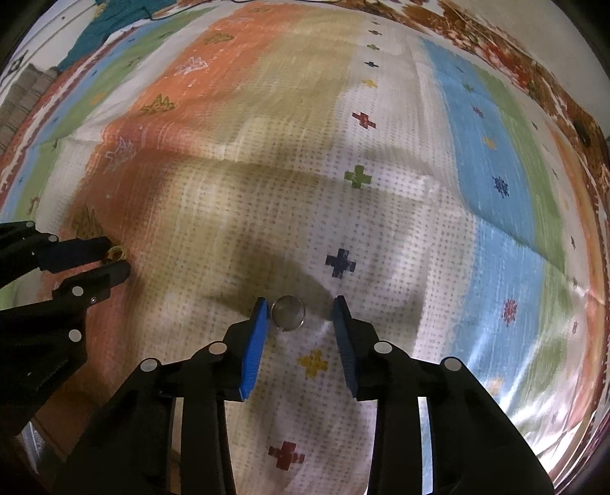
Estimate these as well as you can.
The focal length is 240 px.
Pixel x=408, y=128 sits 15.6 cm from the camera.
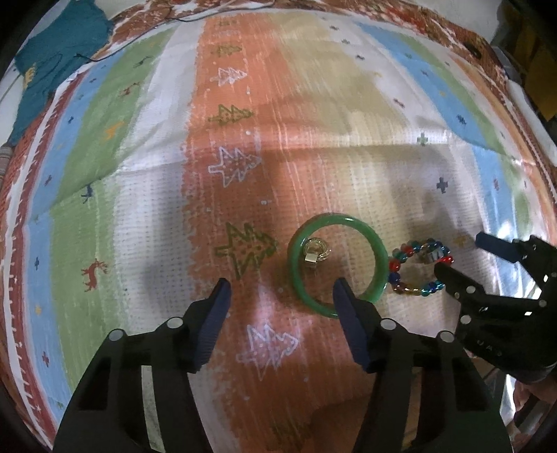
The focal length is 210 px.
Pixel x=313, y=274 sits 14.1 cm from the camera.
